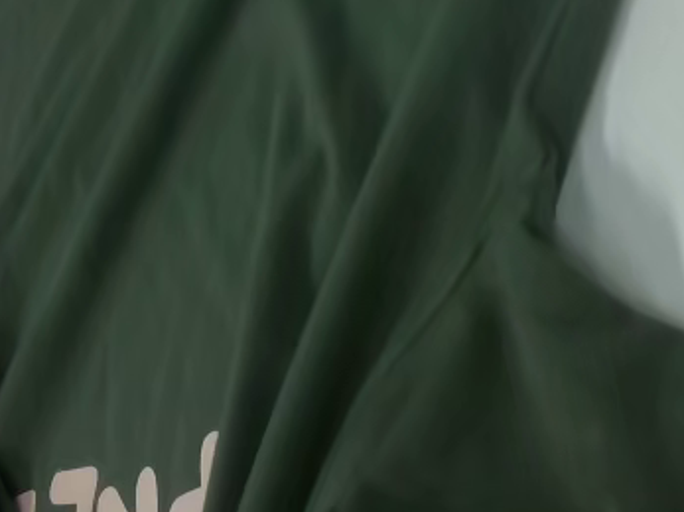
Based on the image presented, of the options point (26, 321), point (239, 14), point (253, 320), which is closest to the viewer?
point (253, 320)

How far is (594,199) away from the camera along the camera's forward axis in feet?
0.911

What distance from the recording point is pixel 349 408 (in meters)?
0.311

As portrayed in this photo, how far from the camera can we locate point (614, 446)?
0.815ft

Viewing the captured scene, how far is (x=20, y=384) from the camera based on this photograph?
46.0cm

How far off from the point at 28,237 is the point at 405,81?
23.4cm

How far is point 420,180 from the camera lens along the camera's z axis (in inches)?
12.22

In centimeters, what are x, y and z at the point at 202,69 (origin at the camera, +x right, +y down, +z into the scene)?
(-5.0, -6.7, 42.4)

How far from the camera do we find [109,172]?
45.0cm

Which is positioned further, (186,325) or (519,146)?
(186,325)

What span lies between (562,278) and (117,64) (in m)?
0.265

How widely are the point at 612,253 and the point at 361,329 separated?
7.2 cm

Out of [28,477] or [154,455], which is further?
[28,477]

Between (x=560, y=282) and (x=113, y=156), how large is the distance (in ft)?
0.755

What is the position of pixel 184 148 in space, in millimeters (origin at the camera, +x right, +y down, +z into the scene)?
(-56, -38, 420)

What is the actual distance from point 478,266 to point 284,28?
133 mm

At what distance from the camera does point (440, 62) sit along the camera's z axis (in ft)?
1.044

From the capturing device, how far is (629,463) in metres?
0.244

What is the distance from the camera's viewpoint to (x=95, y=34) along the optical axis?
50.6 centimetres

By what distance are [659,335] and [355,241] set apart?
0.311 feet

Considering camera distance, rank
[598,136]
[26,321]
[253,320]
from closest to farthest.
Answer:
[598,136] → [253,320] → [26,321]

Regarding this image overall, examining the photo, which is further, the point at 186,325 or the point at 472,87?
the point at 186,325

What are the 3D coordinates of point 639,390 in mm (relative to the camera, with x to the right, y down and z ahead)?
(60, 27, 248)
